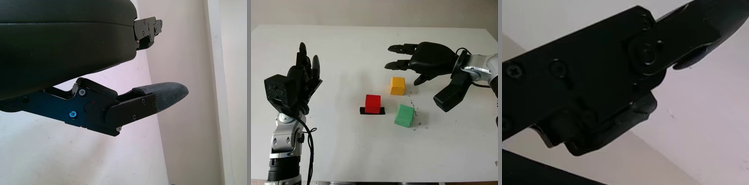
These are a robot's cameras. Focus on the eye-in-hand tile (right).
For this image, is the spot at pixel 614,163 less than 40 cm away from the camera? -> no
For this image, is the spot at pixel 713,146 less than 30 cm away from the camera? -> no
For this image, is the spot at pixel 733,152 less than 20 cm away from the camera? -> no
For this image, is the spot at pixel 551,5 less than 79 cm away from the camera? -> yes
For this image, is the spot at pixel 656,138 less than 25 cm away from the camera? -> no
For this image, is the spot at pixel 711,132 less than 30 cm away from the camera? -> no
